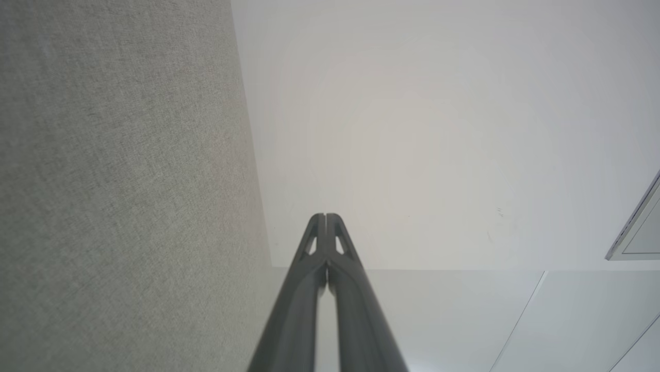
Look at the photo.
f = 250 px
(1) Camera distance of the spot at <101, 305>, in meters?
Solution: 0.140
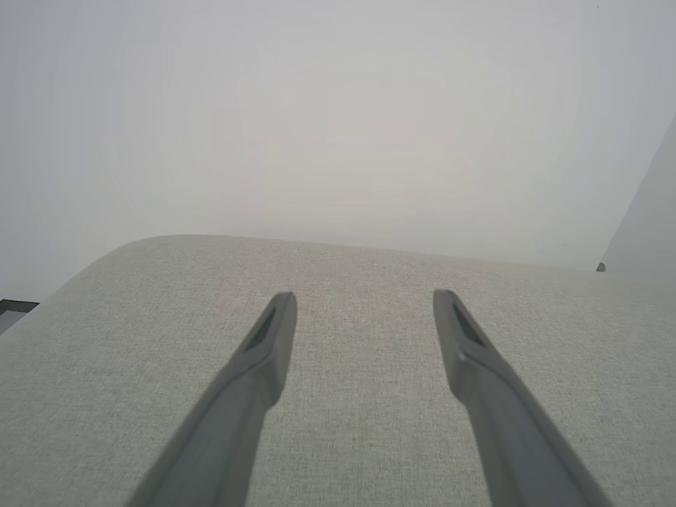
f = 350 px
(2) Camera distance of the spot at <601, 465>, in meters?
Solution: 0.219
